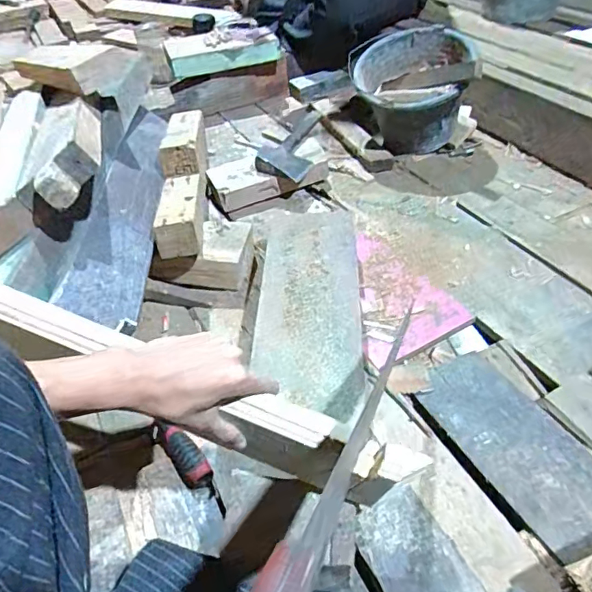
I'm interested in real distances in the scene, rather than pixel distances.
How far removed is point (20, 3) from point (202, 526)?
7.118 ft

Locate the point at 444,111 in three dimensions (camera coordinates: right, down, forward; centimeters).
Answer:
(29.7, -37.0, 104.0)

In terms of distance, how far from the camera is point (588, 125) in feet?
3.278

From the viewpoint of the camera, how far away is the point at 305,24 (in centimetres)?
136.4

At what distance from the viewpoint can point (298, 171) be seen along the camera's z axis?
1.064m

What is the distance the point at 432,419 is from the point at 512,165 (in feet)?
2.070

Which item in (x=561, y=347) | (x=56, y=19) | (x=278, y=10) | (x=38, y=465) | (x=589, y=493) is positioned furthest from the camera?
(x=56, y=19)

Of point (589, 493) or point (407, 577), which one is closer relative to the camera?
point (407, 577)

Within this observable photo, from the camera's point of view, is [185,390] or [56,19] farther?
[56,19]

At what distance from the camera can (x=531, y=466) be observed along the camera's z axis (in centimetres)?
62.9

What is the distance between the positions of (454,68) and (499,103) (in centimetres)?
20.4

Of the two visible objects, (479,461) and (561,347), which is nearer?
(479,461)

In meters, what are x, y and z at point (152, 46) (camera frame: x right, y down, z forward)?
(-0.434, -0.753, 1.570)

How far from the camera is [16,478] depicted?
27.7cm

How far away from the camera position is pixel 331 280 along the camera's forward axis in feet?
2.492

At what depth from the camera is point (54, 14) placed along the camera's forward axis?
1.981 metres

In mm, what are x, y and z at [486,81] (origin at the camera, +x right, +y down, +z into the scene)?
(414, -465, 1124)

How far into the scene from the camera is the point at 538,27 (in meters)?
1.368

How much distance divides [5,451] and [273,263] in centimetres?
55.9

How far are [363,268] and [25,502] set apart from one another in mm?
696

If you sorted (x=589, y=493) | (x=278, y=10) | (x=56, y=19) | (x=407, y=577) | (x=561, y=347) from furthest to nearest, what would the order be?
1. (x=56, y=19)
2. (x=278, y=10)
3. (x=561, y=347)
4. (x=589, y=493)
5. (x=407, y=577)

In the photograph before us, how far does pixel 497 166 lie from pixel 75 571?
102.2cm

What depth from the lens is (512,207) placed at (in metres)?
0.980
